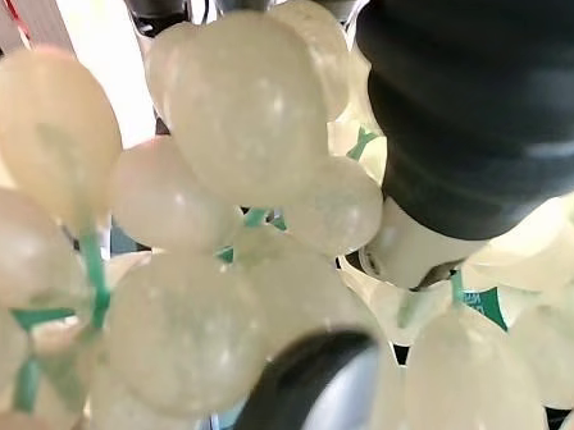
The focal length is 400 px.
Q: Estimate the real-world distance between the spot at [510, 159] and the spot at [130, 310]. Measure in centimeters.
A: ~7.2 centimeters
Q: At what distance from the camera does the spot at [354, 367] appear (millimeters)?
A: ~82 millimeters
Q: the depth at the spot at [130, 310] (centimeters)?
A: ~7.8 centimeters
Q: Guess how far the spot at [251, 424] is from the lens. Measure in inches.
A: ~3.0 inches
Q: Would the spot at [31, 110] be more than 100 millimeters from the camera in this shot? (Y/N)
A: N
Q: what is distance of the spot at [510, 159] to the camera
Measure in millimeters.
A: ~63 millimeters
